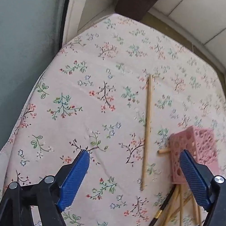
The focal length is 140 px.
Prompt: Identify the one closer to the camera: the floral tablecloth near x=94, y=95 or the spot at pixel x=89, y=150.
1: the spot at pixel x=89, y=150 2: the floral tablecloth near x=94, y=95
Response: 1

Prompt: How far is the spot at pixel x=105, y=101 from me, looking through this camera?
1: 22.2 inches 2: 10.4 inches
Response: 2

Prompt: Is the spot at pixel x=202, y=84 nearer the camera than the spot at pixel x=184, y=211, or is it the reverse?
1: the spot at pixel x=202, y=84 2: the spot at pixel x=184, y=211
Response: 2

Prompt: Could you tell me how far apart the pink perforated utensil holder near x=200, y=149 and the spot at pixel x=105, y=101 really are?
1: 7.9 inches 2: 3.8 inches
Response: 1

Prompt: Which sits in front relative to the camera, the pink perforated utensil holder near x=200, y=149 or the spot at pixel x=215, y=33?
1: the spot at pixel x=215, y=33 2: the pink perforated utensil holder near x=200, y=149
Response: 2

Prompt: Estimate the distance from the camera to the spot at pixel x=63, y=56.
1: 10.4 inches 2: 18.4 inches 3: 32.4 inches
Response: 1

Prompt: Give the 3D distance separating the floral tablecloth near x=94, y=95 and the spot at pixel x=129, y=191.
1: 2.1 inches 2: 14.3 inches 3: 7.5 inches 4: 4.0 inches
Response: 3

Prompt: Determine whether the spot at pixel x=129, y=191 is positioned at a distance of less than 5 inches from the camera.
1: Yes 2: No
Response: 2

